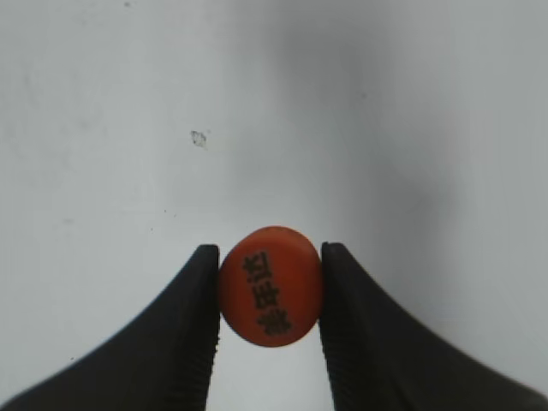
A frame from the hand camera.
Input: How far away from the viewer does the spot at (96, 190) sit? Tell me briefly.
Output: Close to 21 centimetres.
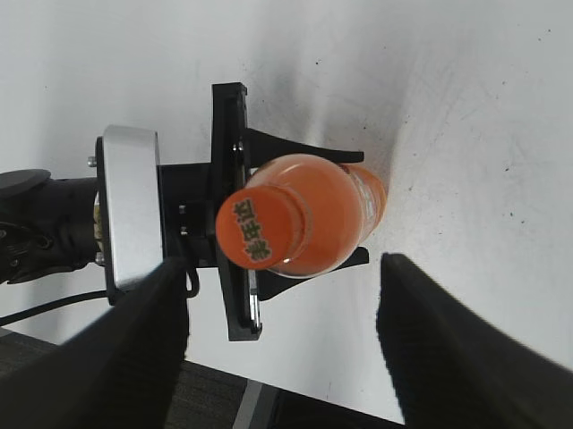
Input: How far away from the viewer does the spot at (165, 63) sit? Tell me briefly.
Output: Close to 42 centimetres.
